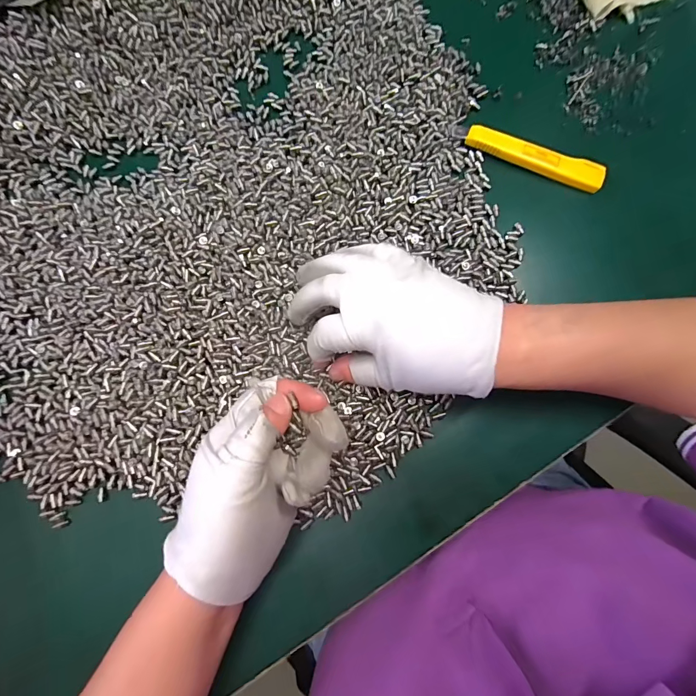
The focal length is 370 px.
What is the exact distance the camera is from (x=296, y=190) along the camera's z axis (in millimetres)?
294

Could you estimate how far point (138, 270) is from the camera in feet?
0.937

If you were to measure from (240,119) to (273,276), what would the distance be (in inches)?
5.93

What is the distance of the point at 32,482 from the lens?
0.265m

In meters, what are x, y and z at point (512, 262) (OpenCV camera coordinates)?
(0.130, -0.068, 0.294)

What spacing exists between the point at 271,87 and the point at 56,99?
18.0 centimetres

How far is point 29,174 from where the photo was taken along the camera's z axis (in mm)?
315

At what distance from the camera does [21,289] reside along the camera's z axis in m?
0.294

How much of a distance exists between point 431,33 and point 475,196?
0.165 meters

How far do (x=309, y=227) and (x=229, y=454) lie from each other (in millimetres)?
185

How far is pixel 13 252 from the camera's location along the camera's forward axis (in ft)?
0.978

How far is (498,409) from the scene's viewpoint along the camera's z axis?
26.8 cm

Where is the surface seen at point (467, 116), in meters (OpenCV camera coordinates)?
(0.102, -0.199, 0.320)

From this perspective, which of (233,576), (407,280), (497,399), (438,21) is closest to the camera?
(233,576)

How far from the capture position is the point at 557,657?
7.28 inches

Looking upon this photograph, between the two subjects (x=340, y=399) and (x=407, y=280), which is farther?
(x=340, y=399)

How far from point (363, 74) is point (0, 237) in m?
0.330

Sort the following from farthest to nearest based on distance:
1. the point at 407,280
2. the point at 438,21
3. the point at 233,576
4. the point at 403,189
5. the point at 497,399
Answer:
the point at 438,21, the point at 403,189, the point at 497,399, the point at 407,280, the point at 233,576

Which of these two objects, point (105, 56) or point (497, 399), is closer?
point (497, 399)

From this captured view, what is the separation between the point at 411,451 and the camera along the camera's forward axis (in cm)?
26.9

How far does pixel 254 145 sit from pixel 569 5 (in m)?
0.317

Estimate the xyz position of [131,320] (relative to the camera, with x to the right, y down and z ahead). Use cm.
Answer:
(-16.2, -2.1, 28.0)

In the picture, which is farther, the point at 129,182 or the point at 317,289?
the point at 129,182
